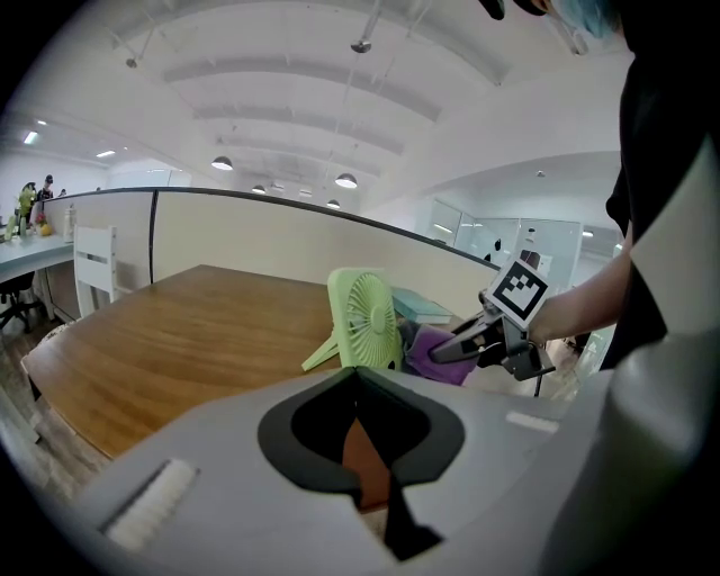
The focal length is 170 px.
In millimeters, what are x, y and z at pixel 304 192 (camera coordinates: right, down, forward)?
(-1799, -3129, 5170)

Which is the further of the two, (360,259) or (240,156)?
(240,156)

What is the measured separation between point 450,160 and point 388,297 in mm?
3086

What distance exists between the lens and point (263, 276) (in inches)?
21.67

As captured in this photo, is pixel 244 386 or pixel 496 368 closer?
pixel 244 386

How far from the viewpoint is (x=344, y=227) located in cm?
59.9

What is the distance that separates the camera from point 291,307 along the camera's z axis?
0.386 m

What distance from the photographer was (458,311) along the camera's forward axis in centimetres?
86.1

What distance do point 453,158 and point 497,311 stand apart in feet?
9.935

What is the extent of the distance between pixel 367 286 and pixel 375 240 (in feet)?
1.556

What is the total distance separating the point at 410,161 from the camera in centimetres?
330.0

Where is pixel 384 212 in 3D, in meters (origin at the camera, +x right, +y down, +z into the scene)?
(0.727, -2.012, 4.391)

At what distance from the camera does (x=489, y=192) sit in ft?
9.008

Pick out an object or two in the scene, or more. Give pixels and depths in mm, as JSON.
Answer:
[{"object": "fan", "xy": [366, 318], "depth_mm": 190}, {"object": "cloth", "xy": [423, 339], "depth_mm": 246}]

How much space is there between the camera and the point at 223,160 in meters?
2.682

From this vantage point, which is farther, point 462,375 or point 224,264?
point 224,264

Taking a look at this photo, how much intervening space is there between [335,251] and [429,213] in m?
3.697

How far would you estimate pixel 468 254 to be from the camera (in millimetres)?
789
